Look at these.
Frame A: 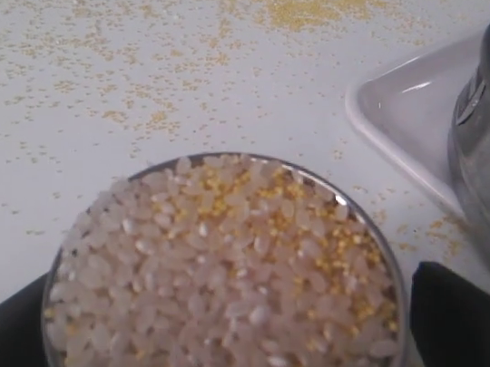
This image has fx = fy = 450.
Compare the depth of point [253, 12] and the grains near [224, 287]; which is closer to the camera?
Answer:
the grains near [224, 287]
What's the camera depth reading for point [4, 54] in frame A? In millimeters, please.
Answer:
250 millimeters
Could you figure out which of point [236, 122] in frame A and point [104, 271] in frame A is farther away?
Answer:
point [236, 122] in frame A
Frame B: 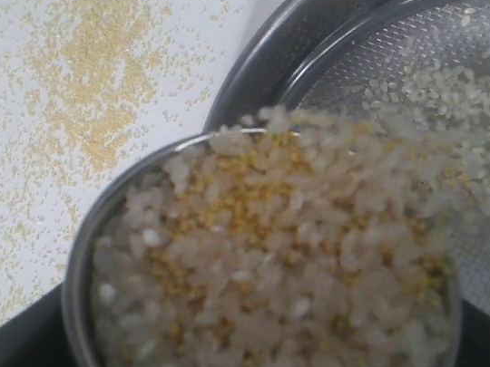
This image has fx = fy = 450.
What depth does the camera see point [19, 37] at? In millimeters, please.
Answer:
349 millimeters
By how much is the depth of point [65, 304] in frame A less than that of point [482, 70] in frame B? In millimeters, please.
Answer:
98 millimeters
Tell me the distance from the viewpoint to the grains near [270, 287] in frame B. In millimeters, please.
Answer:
77 millimeters
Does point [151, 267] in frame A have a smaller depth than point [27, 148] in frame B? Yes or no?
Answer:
yes
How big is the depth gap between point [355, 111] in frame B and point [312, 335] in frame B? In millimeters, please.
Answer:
128 millimeters
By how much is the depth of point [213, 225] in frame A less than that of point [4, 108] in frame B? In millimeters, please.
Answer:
257 millimeters
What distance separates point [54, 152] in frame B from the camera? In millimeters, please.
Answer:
314 millimeters
